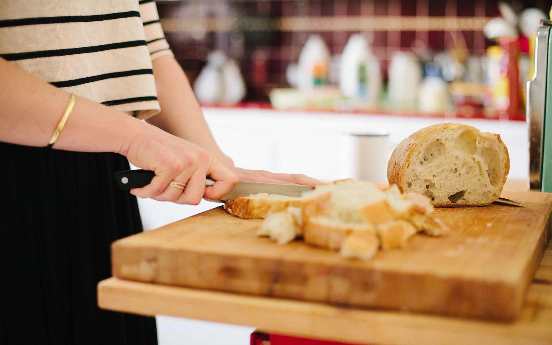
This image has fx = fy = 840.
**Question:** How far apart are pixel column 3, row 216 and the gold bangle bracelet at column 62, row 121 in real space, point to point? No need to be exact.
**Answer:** 0.2 m

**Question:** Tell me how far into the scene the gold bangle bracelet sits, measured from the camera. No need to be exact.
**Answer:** 0.9 m

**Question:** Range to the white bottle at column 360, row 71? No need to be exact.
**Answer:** 2.7 m

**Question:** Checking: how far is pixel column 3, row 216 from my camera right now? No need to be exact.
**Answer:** 1.0 m

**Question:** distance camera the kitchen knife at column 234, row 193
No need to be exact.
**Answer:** 1.0 m

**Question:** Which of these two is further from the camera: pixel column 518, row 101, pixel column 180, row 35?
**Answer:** pixel column 180, row 35

